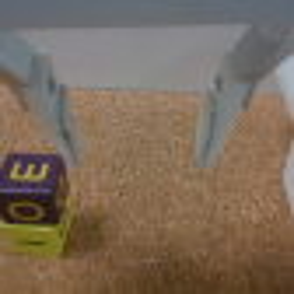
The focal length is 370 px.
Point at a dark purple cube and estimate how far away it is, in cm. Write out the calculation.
Pixel: (33, 187)
Edges: (35, 155), (35, 222)
Size in pixels = 222 - 155 = 67 px
Real size: about 4.2 cm
Distance from the camera = focal length * real size / size in pixels = 370 * 4.2 / 67 = 23.2 cm
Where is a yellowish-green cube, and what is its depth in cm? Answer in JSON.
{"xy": [36, 239], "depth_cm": 25.2}
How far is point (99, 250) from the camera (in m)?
0.269
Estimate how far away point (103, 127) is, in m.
0.365
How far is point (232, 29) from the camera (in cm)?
37.0
